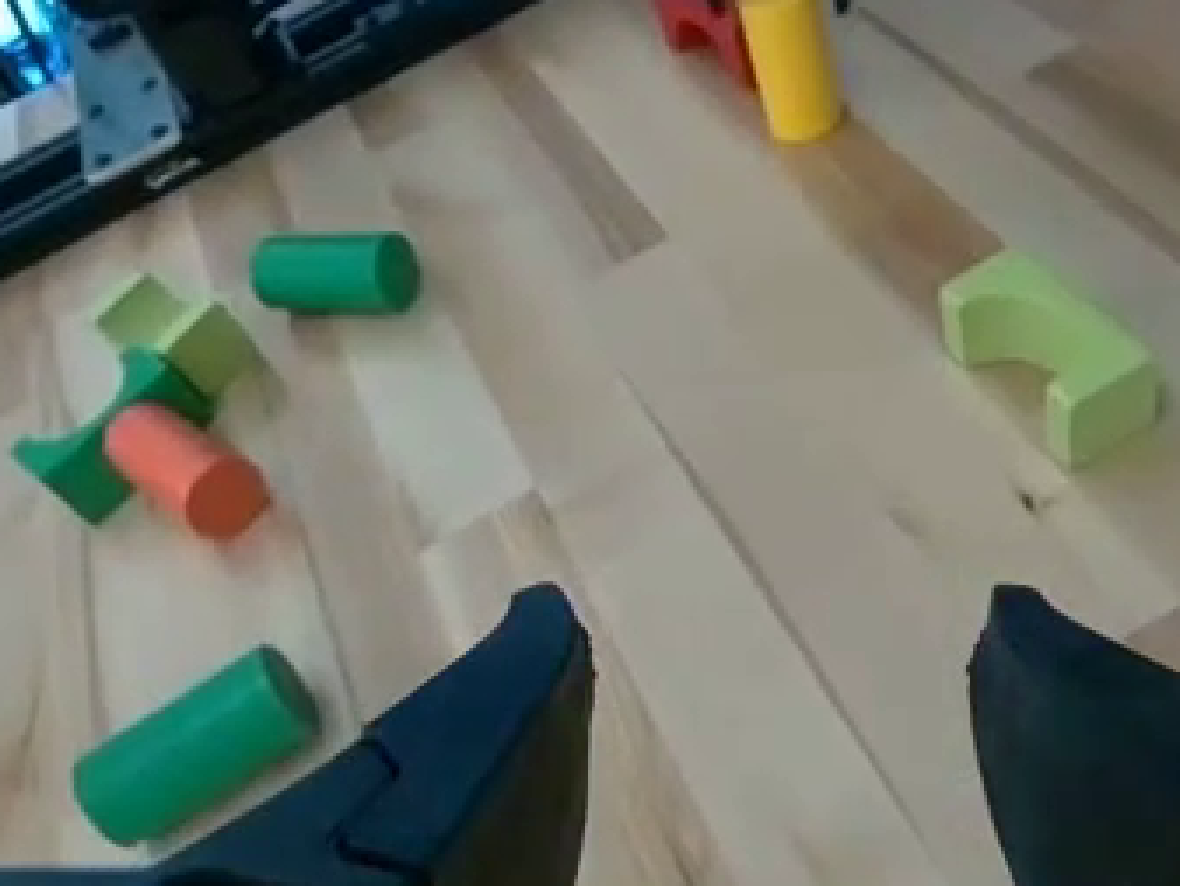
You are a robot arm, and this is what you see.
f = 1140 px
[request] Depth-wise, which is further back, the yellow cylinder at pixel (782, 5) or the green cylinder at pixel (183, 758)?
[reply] yellow cylinder
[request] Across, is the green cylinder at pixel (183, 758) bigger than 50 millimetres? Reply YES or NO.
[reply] NO.
